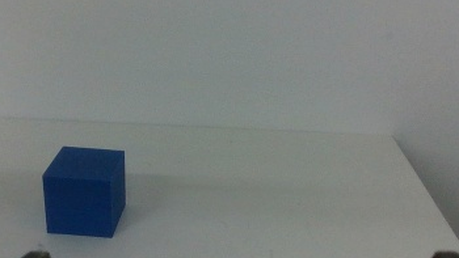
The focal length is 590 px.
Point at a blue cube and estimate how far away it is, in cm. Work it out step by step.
Position in the image: (84, 191)
Edge pixels: (81, 235), (86, 148)
Span in the image = √((86 - 81)² + (235 - 148)²) = 87 px
Actual span ≈ 6.9 cm
Distance = focal length × actual span / span in the image = 590 × 6.9 / 87 = 46.8 cm
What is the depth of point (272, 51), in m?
0.615
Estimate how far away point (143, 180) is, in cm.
54.0
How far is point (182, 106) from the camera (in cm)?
64.3
